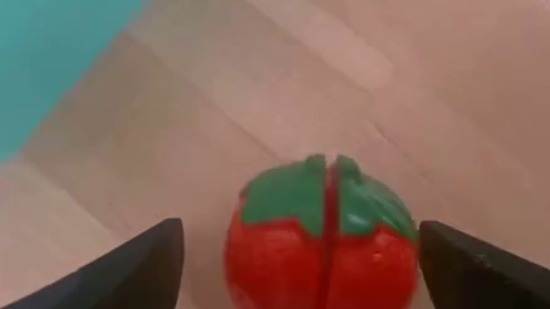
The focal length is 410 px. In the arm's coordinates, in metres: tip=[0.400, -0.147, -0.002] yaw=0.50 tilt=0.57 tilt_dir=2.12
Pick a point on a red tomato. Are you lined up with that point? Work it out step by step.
Red tomato: pixel (322, 261)
Going straight down, the gripper lands at: (308, 241)
Offset right in the picture ≈ 0.000 m
Offset up in the picture ≈ -0.006 m
Picture right, in the arm's axes = (cos(yaw), sin(yaw)) = (cos(0.50), sin(0.50)) = (0.878, 0.479)
Picture up, in the arm's axes = (-sin(yaw), cos(yaw)) = (-0.479, 0.878)
Move = offset right × picture right + offset up × picture up = 0.000 × (0.878, 0.479) + (-0.006) × (-0.479, 0.878) = (0.003, -0.005) m
New position = tip + move = (0.400, -0.147) + (0.003, -0.005) = (0.403, -0.152) m
Distance to move = √(0.003² + (-0.005)²) = 0.006 m
Lined up (within 0.02 m)? 0.006 < 0.02, so yes
